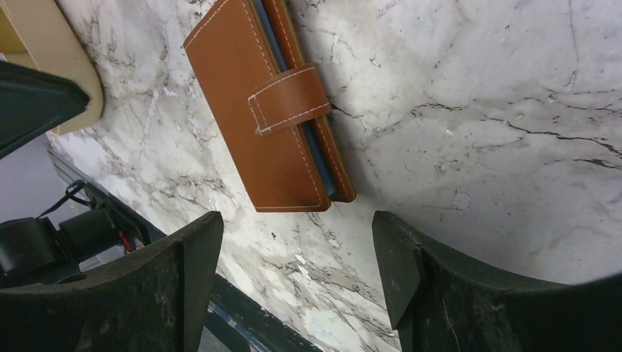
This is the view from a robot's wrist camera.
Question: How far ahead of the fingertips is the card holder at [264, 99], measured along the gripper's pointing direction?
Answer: 34 mm.

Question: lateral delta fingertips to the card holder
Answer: Left by 14 mm.

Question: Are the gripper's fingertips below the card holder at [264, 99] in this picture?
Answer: Yes.

